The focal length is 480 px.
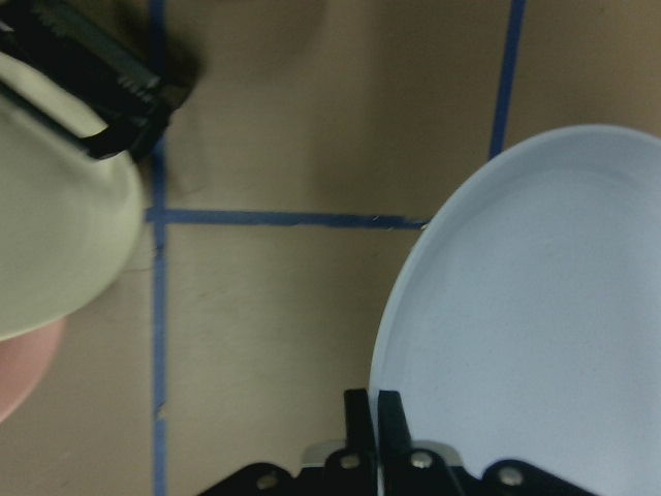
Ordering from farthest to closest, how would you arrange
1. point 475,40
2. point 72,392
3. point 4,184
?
point 72,392, point 475,40, point 4,184

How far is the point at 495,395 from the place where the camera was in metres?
0.202

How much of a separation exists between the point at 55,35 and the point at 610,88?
37.2 centimetres

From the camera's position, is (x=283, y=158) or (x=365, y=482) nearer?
(x=365, y=482)

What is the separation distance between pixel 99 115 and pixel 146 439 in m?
0.252

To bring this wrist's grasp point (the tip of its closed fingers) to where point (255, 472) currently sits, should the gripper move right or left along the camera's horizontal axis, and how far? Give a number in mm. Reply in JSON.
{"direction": "left", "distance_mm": 30}

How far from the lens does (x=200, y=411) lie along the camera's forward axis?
1.255ft

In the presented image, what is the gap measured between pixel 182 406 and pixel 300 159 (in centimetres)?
21.5

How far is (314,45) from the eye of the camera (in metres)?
0.322

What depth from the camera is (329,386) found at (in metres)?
0.389

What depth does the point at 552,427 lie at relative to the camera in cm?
21.1

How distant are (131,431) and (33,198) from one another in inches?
7.88

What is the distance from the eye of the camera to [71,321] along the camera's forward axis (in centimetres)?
35.3

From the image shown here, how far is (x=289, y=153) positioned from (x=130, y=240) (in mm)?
122

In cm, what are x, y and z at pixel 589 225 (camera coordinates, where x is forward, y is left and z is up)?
(20.0, -10.7, 1.0)

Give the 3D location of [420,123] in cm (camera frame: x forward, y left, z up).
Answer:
(34.3, -6.3, 9.1)

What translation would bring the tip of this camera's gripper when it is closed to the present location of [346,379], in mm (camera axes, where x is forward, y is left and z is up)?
(229, 2, -48)

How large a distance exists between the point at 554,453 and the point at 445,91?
0.240m

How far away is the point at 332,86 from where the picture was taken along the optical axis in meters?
0.330

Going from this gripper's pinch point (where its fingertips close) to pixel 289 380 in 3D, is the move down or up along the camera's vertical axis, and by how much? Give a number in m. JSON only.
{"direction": "down", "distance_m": 0.047}

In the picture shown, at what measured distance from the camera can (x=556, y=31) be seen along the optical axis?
33.7 centimetres

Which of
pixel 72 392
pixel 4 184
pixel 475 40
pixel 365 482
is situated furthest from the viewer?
pixel 72 392

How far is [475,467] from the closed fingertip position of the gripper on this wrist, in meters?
0.065

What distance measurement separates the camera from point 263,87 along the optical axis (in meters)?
0.325

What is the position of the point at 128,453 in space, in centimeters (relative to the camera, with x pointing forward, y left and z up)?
(38.5, 16.5, -16.3)

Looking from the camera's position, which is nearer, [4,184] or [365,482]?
[365,482]
